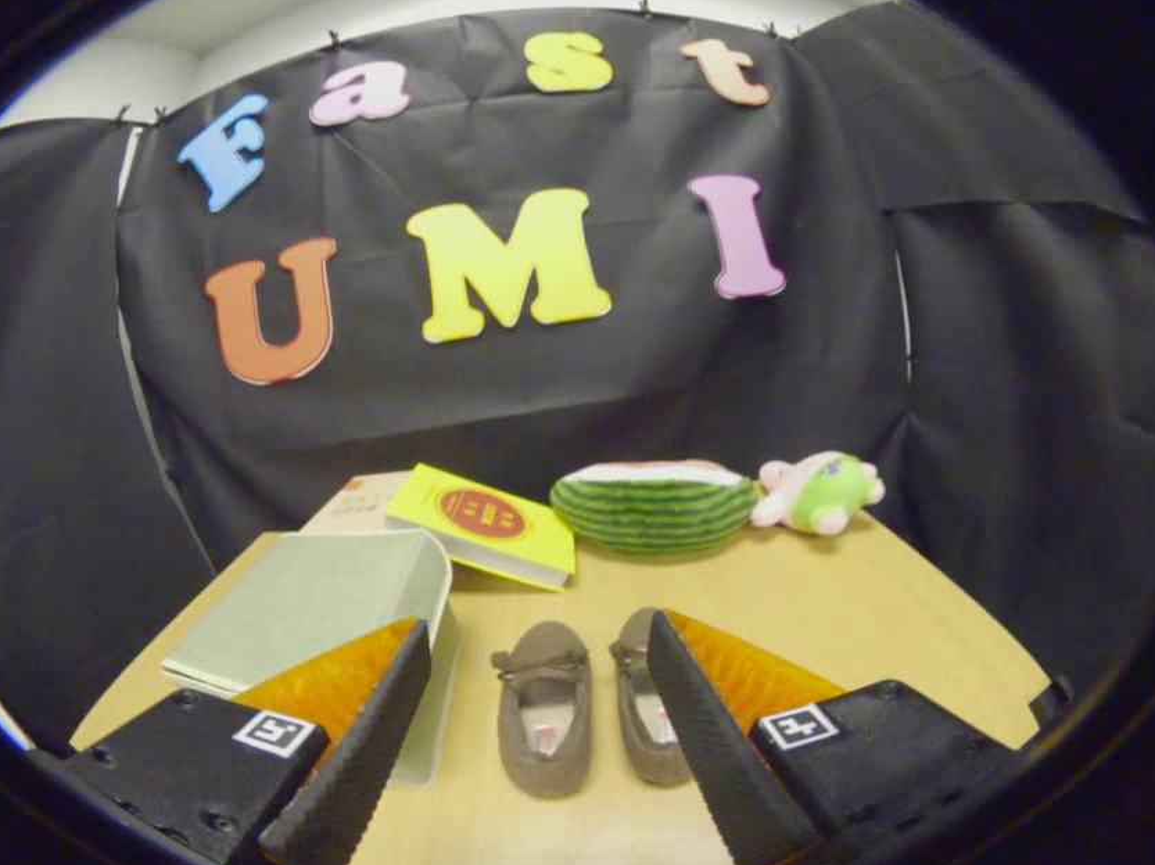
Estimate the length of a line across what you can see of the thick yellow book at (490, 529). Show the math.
True size ≈ 27.0 cm
Endpoints: (392, 496), (574, 557)
Apparent size = √((574 - 392)² + (557 - 496)²) = 192 px
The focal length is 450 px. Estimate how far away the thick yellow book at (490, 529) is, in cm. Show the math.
Depth = focal length × true size / apparent size = 450 × 27.0 / 192 = 63.3 cm
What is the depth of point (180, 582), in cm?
77.3
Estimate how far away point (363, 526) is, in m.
0.61
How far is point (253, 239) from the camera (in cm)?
77.1
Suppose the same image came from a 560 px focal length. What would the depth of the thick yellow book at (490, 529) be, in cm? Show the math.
Depth = focal length × true size / apparent size = 560 × 27.0 / 192 = 78.8 cm
